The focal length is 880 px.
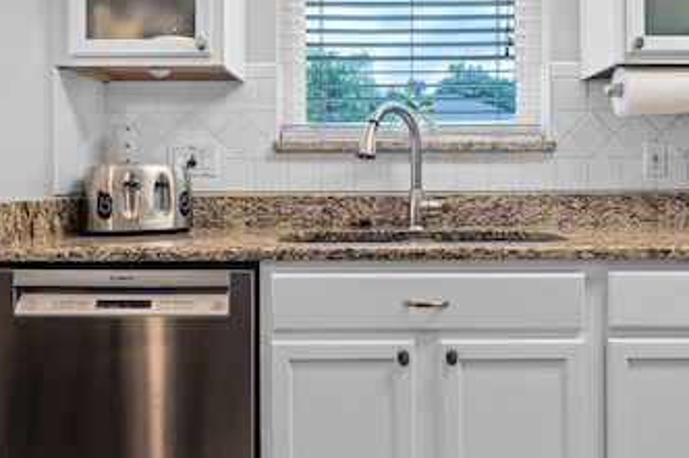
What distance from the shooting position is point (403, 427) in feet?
6.58

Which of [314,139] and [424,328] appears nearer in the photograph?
[424,328]

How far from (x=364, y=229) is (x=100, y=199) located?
77 centimetres

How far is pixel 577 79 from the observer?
2696 mm

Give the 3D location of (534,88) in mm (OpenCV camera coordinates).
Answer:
(618, -458, 2827)

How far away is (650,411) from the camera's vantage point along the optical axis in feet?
6.52

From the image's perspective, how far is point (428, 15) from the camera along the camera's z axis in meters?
2.85

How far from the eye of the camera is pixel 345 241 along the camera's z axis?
2.54 meters

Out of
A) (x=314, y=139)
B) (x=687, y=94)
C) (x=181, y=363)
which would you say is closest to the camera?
(x=181, y=363)

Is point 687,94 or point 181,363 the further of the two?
point 687,94

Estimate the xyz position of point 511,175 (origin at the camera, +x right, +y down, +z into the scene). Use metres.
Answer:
(0.52, -0.17, 2.71)

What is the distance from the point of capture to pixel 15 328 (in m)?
2.01

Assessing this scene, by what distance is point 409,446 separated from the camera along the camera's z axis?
78.9 inches

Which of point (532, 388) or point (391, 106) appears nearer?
point (532, 388)

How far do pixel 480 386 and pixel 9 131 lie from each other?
4.21ft

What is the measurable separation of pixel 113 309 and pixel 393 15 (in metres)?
1.40

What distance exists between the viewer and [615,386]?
1.99m

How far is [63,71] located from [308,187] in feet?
2.59

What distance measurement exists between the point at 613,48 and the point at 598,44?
134mm

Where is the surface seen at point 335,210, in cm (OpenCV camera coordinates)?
(-3, -6, 269)

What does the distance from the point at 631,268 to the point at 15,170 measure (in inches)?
59.2

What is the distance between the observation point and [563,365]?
6.56ft

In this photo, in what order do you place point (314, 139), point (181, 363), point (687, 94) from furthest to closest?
point (314, 139) > point (687, 94) > point (181, 363)
